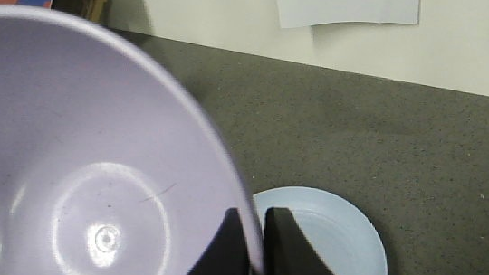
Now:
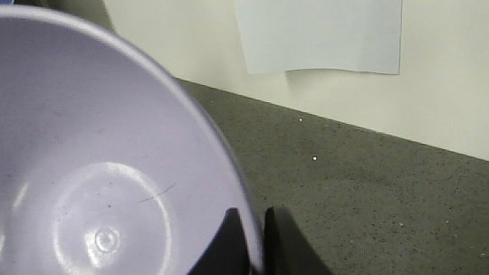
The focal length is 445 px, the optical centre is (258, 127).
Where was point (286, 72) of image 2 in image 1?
[312, 28]
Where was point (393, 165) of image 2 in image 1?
[411, 106]
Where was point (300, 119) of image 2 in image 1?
[323, 74]
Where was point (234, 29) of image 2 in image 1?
out of view
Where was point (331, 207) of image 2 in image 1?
[359, 141]
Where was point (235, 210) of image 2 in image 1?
on the gripper
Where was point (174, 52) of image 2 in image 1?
[203, 19]
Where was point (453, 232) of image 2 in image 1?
[467, 154]
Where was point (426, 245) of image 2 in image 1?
[445, 165]
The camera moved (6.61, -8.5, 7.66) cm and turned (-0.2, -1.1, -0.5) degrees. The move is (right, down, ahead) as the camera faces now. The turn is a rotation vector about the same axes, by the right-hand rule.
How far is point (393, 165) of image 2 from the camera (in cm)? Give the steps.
Same point in image 1: (411, 106)
Lens distortion: small
Corrected for the turn = (411, 106) rotated by (0.2, 1.1, 0.5) degrees = (421, 106)
Parallax in y = 106 − 165 = -59 px
Pixels from centre = 106 − 127 = -21 px
Depth = (focal length × move down − pixels from centre × move ahead) / parallax = (445 × (-8.5) − (-21) × 7.66) / (-59) = (-3782.5 − (-160.86)) / (-59) = -3621.64 / (-59) = 61.4 cm
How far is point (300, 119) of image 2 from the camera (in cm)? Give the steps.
Same point in image 1: (323, 74)
Lens distortion: small
Corrected for the turn = (323, 74) rotated by (0.2, 1.1, 0.5) degrees = (332, 73)
Parallax in y = 73 − 119 = -46 px
Pixels from centre = 73 − 127 = -54 px
Depth = (focal length × move down − pixels from centre × move ahead) / parallax = (445 × (-8.5) − (-54) × 7.66) / (-46) = (-3782.5 − (-413.64)) / (-46) = -3368.86 / (-46) = 73.2 cm
